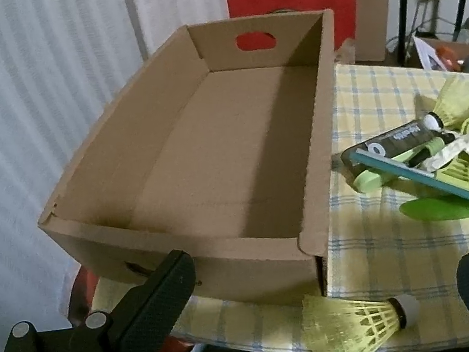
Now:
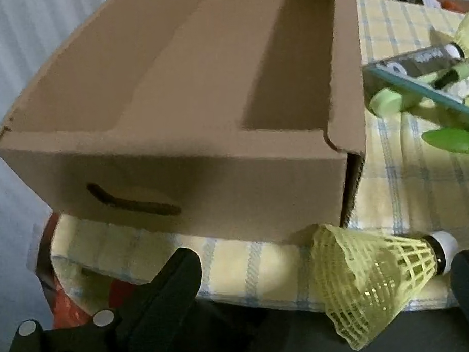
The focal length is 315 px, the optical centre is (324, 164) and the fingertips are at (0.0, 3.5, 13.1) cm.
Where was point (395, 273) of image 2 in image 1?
[360, 331]
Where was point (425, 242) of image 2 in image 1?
[389, 304]
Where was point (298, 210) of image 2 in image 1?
[285, 287]
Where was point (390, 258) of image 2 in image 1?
[355, 320]
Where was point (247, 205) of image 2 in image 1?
[249, 283]
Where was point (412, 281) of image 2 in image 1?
[375, 336]
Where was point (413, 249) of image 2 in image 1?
[378, 311]
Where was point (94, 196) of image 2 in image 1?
[131, 270]
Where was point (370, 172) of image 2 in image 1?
[351, 245]
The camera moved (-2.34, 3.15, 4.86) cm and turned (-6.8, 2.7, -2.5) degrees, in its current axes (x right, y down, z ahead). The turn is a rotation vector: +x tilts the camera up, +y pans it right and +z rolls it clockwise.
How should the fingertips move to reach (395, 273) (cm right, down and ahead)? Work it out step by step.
Same point in image 1: (360, 331)
Lens distortion: large, but it mostly cancels out here
Without the rotation = (360, 331) rotated by (6.8, -2.7, 2.5) degrees = (337, 286)
Shift in x = 337 - 395 = -58 px
Pixels from centre = 337 - 324 = 13 px
Depth = (focal length * move right - pixels from centre * move ahead) / shift = (315 * (-2.34) - 13 * 4.86) / (-58) = (-737.1 - 63.18) / (-58) = -800.28 / (-58) = 13.8 cm
Right of the camera ≈ 3.3 cm
Down from the camera ≈ 5.1 cm
From the fingertips = (right, down, depth) - fingertips = (3.3, 5.1, 13.8) - (0.0, 3.5, 13.1) = (3.3, 1.6, 0.7) cm
Is that point where the fingertips would close? maybe
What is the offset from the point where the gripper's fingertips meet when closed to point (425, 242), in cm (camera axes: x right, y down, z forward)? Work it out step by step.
Same point in image 1: (389, 304)
Lens distortion: large, but it mostly cancels out here
Without the rotation = (389, 304) rotated by (6.8, -2.7, 2.5) degrees = (366, 263)
Shift in x = 366 - 425 = -59 px
Pixels from centre = 366 - 324 = 42 px
Depth = (focal length * move right - pixels from centre * move ahead) / shift = (315 * (-2.34) - 42 * 4.86) / (-59) = (-737.1 - 204.12) / (-59) = -941.22 / (-59) = 16.0 cm
Right of the camera ≈ 5.4 cm
Down from the camera ≈ 4.2 cm
From the fingertips = (right, down, depth) - fingertips = (5.4, 4.2, 16.0) - (0.0, 3.5, 13.1) = (5.4, 0.7, 2.9) cm
Is that point where the fingertips would close? no
